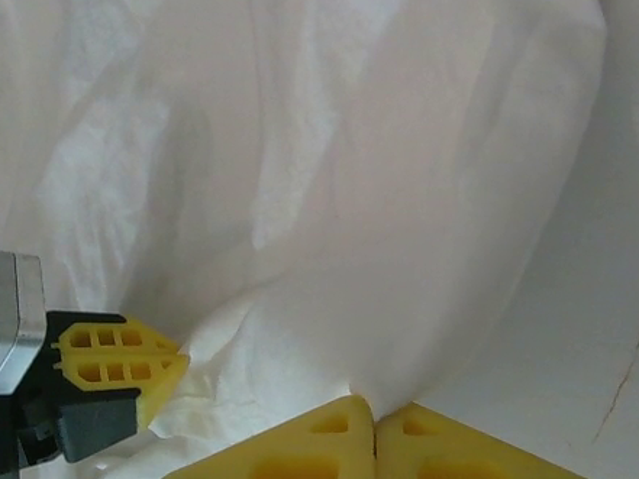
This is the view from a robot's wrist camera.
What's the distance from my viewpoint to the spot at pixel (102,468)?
37.3 cm

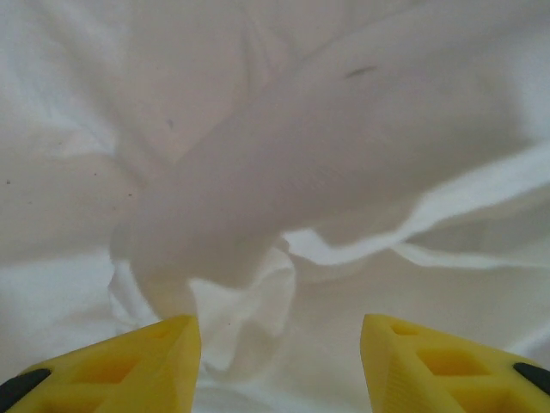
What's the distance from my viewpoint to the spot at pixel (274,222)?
19.7 cm

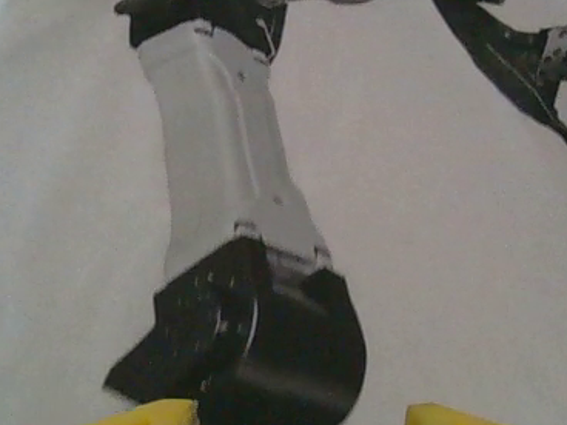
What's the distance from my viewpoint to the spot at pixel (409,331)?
16.7 cm

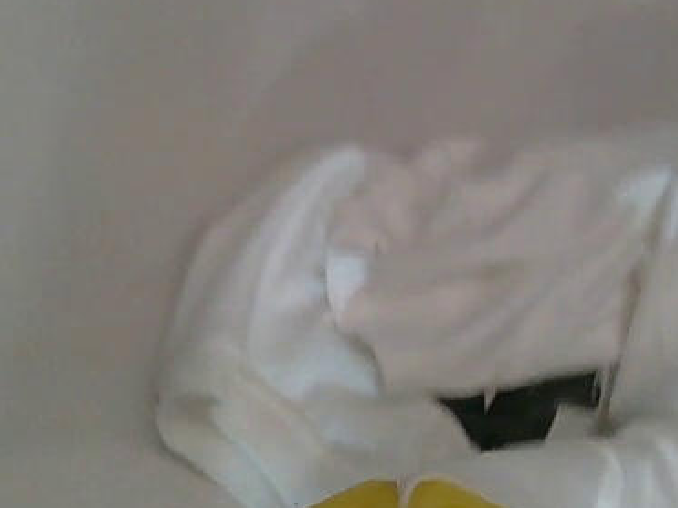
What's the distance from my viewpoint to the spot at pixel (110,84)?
39.1 cm

